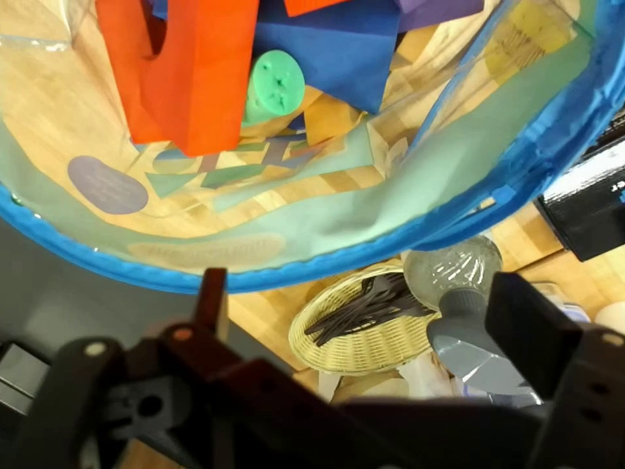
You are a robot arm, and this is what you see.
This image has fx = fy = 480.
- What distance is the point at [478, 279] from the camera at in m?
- 0.338 m
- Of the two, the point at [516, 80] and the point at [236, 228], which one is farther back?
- The point at [236, 228]
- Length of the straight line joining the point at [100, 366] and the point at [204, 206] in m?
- 0.213 m
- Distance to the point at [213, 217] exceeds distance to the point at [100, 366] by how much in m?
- 0.194 m
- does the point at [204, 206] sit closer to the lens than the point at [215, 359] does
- No
